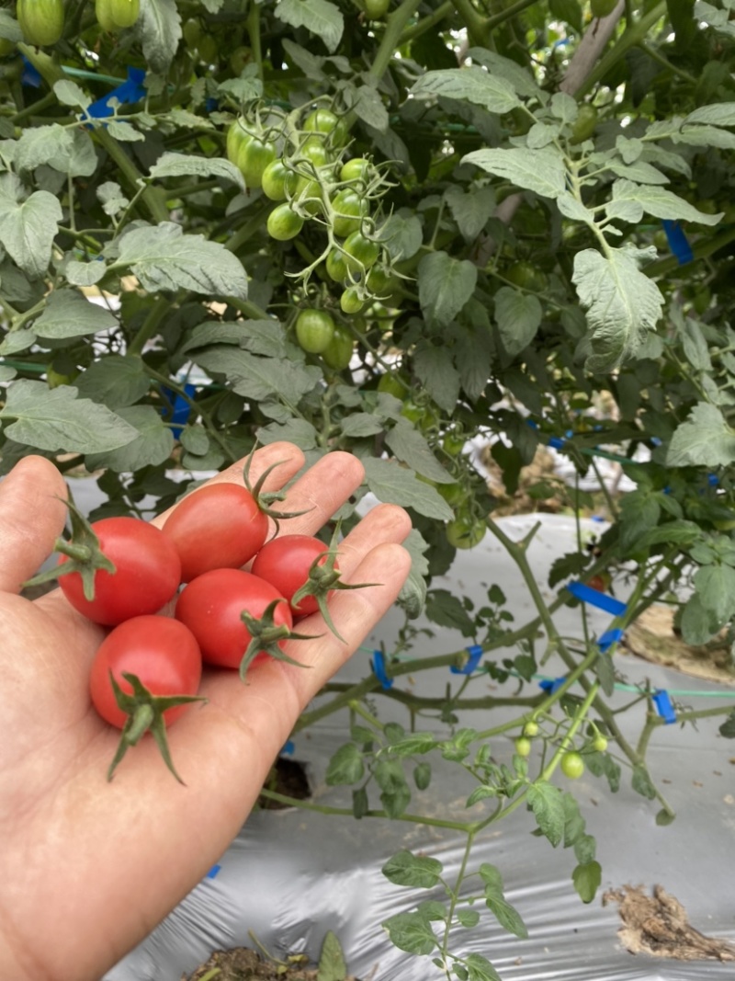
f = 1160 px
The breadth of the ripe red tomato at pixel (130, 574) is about 3.3 centimeters.
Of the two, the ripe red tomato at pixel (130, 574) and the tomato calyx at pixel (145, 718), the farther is the ripe red tomato.
